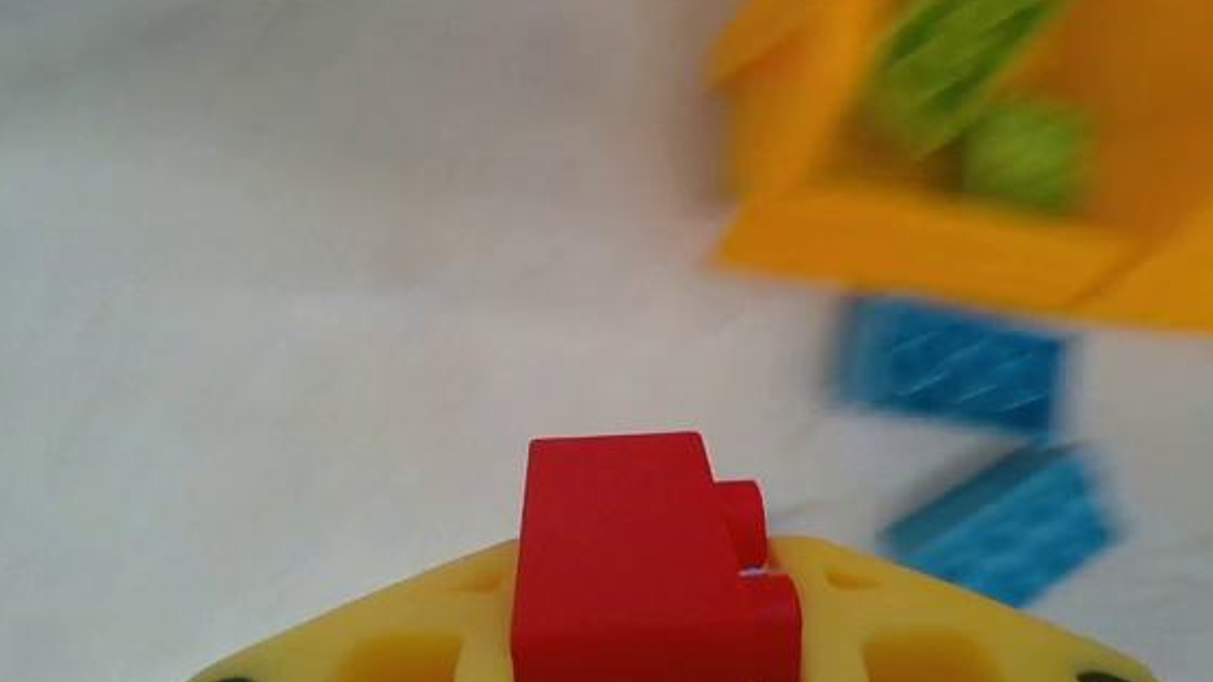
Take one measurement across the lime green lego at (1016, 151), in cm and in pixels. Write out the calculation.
Actual size: about 3.6 cm
Edge pixels: (964, 142), (1088, 164)
Size in the image = sqrt((1088 - 964)^2 + (164 - 142)^2) = 126 px
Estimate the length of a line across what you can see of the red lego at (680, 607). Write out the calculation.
Actual size: about 2.1 cm
Edge pixels: (514, 607), (798, 607)
Size in the image = 798 - 514 = 284 px
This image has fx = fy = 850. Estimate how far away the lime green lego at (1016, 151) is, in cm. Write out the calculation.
Distance from the camera = focal length * actual size / size in the image = 850 * 3.6 / 126 = 24.3 cm
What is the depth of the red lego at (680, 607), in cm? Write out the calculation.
Distance from the camera = focal length * actual size / size in the image = 850 * 2.1 / 284 = 6.3 cm
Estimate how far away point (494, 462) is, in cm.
21.3
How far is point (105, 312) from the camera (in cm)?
18.9
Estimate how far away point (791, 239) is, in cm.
19.5
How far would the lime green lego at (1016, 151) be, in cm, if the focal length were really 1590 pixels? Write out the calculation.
Distance from the camera = focal length * actual size / size in the image = 1590 * 3.6 / 126 = 45.4 cm
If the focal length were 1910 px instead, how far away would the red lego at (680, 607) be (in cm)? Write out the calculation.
Distance from the camera = focal length * actual size / size in the image = 1910 * 2.1 / 284 = 14.1 cm
